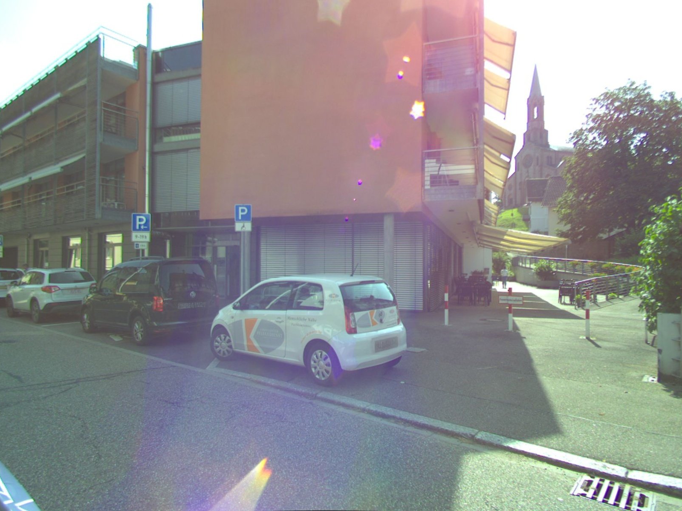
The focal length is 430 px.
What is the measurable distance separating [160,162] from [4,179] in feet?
41.3

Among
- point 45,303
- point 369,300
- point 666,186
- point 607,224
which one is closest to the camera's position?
point 369,300

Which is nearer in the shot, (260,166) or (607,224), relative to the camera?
(260,166)

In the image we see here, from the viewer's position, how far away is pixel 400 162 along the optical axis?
467 inches

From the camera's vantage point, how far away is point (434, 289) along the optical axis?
14880 mm

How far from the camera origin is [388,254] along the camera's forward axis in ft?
39.9

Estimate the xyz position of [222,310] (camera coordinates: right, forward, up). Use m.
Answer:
(-2.04, 7.26, -0.93)

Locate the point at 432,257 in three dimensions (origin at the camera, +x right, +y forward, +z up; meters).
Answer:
(3.15, 14.83, -0.07)

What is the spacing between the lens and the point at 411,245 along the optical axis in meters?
14.3

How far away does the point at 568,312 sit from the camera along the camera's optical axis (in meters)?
15.6

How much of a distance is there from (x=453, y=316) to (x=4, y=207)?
1204 inches

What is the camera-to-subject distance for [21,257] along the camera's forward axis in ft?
84.4

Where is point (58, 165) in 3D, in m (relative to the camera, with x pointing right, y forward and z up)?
(-12.94, 19.03, 4.03)

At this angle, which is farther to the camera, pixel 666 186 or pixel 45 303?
pixel 666 186

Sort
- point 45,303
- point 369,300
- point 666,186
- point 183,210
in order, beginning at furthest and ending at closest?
point 666,186
point 183,210
point 45,303
point 369,300

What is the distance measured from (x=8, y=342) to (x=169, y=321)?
3551 millimetres

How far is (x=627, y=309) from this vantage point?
1624cm

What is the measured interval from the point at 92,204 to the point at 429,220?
1294 cm

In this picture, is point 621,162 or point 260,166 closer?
point 260,166

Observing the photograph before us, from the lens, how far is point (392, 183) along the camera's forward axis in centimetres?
1192

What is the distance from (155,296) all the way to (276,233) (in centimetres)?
770

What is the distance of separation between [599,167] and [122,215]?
3863cm

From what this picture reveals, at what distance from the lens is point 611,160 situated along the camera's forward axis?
4011 centimetres
